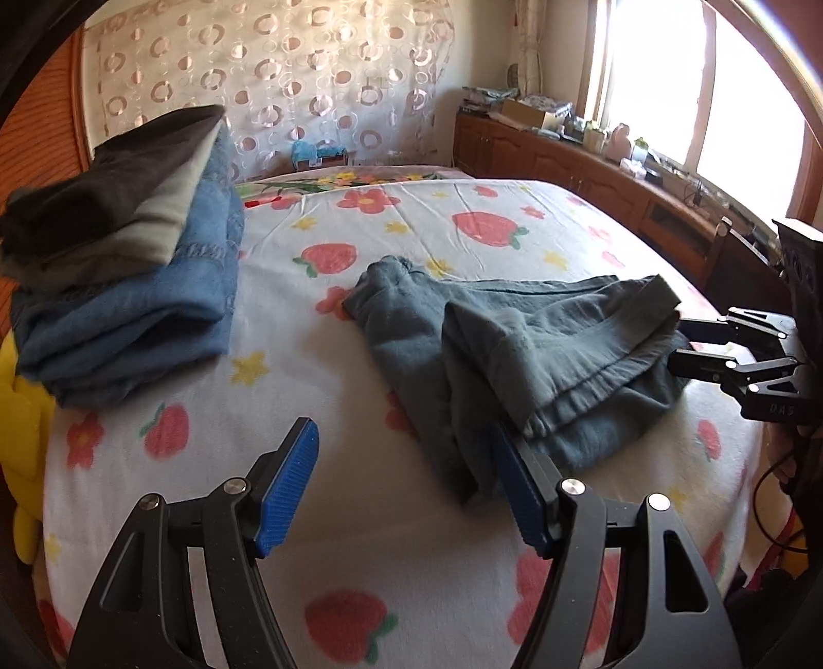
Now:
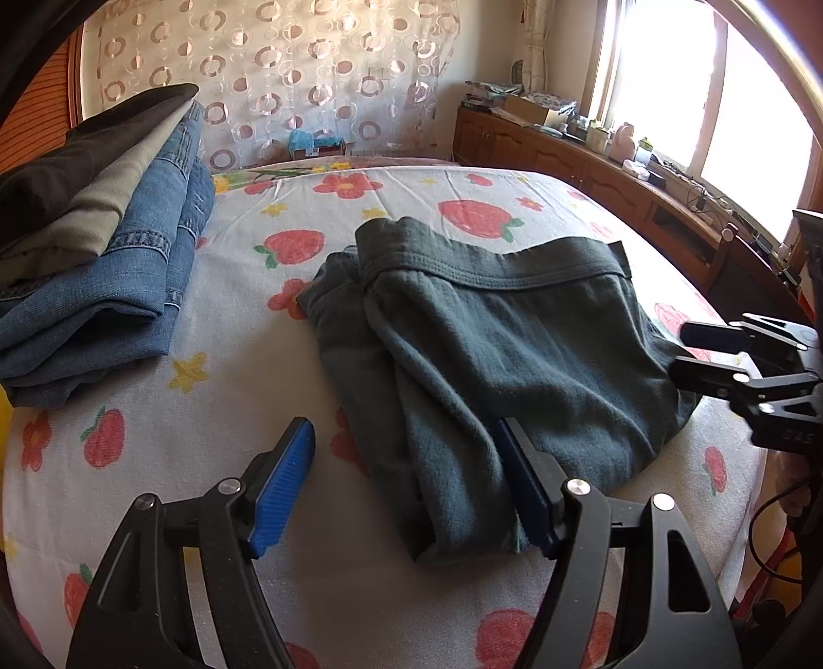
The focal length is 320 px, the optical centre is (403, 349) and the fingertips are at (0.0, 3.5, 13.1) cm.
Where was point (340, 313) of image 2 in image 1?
[386, 312]
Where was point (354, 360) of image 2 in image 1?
[403, 349]
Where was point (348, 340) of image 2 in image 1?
[396, 333]
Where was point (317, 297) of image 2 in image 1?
[364, 300]
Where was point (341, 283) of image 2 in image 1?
[383, 287]
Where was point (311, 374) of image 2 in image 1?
[363, 366]
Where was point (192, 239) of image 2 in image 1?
[235, 251]
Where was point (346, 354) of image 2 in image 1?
[396, 345]
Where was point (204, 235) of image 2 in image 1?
[242, 248]
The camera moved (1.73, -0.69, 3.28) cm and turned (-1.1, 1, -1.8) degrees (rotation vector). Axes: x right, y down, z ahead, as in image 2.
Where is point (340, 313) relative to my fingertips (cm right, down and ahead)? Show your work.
Match in image 1: (386, 312)
Lens distortion: small
Without the rotation = (386, 312) rotated by (1.1, -1, 1.8) degrees = (382, 305)
Parallax in x = 382 − 340 = 42 px
Pixels from centre = 382 − 403 = -21 px
Depth = (focal length × move right − pixels from centre × move ahead) / parallax = (320 × 1.73 − (-21) × 3.28) / 42 = (553.6 − (-68.88)) / 42 = 622.48 / 42 = 14.8 cm
Right of the camera = (x − centre x) × depth / focal length = (340 − 403) × 14.8 / 320 = -2.9 cm
Down from the camera = (y − centre y) × depth / focal length = (313 − 349) × 14.8 / 320 = -1.7 cm
Offset = (right, down, depth) − fingertips = (-2.9, -1.7, 14.8) − (0.0, 3.5, 13.1) = (-2.9, -5.2, 1.7) cm
Would closing now pinch that exact spot? no
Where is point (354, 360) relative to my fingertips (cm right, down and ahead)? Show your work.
Match in image 1: (403, 349)
Lens distortion: small
Without the rotation = (403, 349) rotated by (1.1, -1, 1.8) degrees = (398, 343)
Parallax in x = 398 − 354 = 44 px
Pixels from centre = 398 − 403 = -5 px
Depth = (focal length × move right − pixels from centre × move ahead) / parallax = (320 × 1.73 − (-5) × 3.28) / 44 = (553.6 − (-16.4)) / 44 = 570 / 44 = 13.0 cm
Right of the camera = (x − centre x) × depth / focal length = (354 − 403) × 13.0 / 320 = -2.0 cm
Down from the camera = (y − centre y) × depth / focal length = (360 − 349) × 13.0 / 320 = 0.4 cm
Offset = (right, down, depth) − fingertips = (-2.0, 0.4, 13.0) − (0.0, 3.5, 13.1) = (-2.0, -3.1, -0.1) cm
Would closing now pinch that exact spot? no
